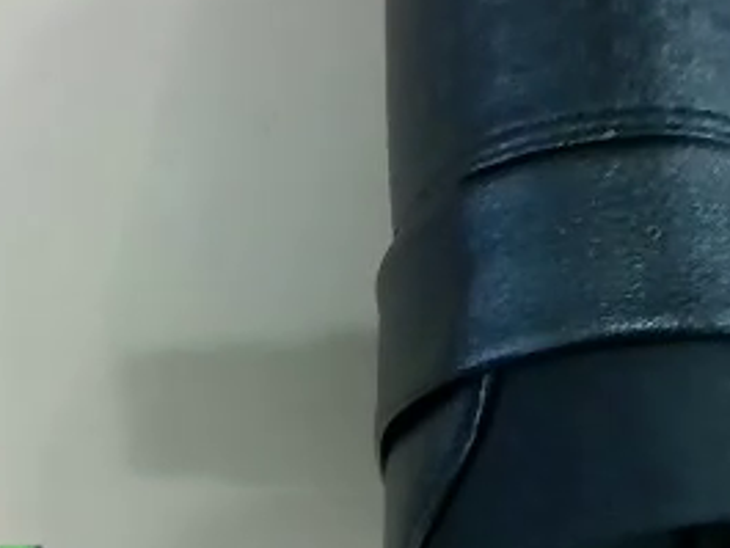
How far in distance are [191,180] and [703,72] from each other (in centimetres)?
10.3

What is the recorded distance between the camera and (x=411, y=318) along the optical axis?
0.119 metres

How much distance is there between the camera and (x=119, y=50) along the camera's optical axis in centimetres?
17.7

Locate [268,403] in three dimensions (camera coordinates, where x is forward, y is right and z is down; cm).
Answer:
(19.6, -1.9, 2.6)

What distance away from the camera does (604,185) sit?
107 mm

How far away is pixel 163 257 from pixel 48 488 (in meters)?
0.059

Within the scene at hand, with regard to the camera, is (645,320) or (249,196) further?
(249,196)

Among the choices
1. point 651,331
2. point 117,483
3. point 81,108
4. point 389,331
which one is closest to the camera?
point 651,331

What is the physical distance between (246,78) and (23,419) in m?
0.084

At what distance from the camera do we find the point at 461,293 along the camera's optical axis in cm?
11.1

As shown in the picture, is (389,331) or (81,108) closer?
(389,331)

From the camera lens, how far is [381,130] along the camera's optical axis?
0.181 meters

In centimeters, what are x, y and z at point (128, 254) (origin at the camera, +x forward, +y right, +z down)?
(18.8, -4.5, -0.4)

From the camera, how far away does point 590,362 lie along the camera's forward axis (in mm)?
102

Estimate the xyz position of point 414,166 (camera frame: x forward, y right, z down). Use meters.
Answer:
(0.127, 0.006, -0.014)

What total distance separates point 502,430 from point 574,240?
22 mm

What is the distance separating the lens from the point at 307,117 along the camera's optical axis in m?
0.180

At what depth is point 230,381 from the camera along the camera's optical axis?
0.638ft

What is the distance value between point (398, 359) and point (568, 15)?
0.150 feet

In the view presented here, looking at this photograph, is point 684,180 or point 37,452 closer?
point 684,180

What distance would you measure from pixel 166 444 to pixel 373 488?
0.043 meters

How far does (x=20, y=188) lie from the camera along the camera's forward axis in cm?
18.4

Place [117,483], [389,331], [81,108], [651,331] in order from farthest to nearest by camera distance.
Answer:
[117,483], [81,108], [389,331], [651,331]
